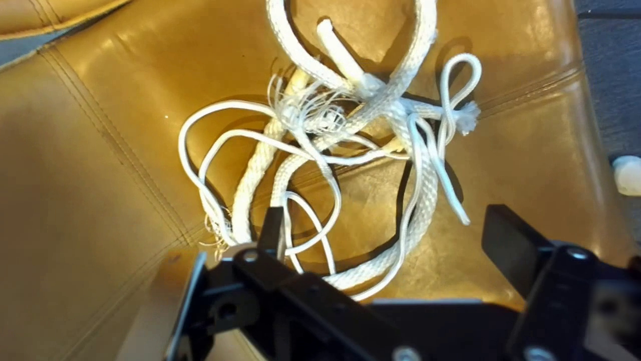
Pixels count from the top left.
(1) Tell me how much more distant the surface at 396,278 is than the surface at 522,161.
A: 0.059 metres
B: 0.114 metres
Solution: A
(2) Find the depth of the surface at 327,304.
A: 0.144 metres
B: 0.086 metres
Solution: B
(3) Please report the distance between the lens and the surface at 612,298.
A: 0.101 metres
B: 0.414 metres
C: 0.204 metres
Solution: A
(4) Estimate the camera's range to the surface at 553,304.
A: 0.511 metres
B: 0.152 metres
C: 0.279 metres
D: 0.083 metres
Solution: D
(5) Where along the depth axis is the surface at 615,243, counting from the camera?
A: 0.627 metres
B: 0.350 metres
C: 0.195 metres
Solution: B
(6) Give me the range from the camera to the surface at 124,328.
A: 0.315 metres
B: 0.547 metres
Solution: A
